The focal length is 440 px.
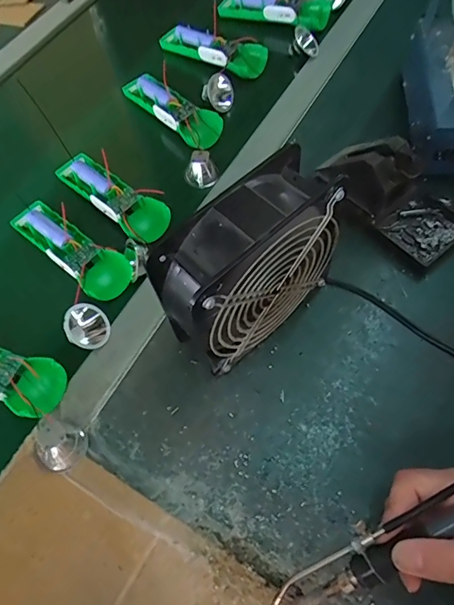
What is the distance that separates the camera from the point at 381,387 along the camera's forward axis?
0.373 meters

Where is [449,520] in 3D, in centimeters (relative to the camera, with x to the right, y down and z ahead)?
(13.1, 12.9, 25.8)

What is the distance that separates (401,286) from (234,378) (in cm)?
17.8

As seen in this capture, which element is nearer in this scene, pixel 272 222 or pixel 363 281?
pixel 272 222

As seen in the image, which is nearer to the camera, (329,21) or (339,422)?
(339,422)

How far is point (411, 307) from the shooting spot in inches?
15.57

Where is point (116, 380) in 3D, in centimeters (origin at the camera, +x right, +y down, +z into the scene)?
(-10.0, 7.1, 39.7)

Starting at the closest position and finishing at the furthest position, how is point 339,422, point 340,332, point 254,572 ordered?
point 254,572, point 339,422, point 340,332

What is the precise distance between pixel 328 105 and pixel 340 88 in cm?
3.0

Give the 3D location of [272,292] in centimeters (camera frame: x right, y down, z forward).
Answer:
(3.6, -0.8, 33.8)

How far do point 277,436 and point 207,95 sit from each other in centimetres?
38.2

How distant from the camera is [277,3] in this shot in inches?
20.52

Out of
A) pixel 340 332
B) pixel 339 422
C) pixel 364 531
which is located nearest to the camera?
pixel 364 531

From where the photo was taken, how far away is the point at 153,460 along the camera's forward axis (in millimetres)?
362

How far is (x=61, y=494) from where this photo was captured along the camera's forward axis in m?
0.354

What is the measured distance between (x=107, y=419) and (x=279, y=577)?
0.599 feet

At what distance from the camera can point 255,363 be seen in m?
0.392

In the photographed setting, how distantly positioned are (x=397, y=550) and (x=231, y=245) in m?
0.209

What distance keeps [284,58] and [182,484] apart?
478mm

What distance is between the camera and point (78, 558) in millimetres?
334

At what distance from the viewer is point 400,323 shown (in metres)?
0.395

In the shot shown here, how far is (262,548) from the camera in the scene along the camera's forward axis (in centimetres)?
32.5

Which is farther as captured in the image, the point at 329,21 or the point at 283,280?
the point at 329,21
